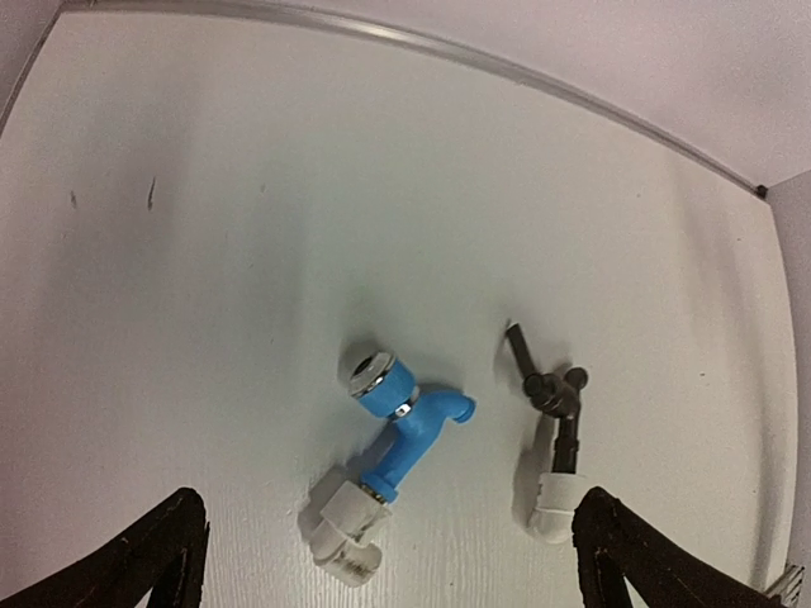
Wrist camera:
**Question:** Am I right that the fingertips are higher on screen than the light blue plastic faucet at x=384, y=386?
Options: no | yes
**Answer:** no

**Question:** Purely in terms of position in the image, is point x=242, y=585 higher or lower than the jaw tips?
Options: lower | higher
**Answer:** lower

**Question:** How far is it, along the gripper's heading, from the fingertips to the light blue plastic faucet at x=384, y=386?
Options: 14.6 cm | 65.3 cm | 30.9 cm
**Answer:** 14.6 cm

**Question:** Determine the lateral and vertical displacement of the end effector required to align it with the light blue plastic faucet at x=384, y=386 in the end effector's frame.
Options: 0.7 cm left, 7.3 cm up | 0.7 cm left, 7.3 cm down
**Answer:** 0.7 cm left, 7.3 cm down

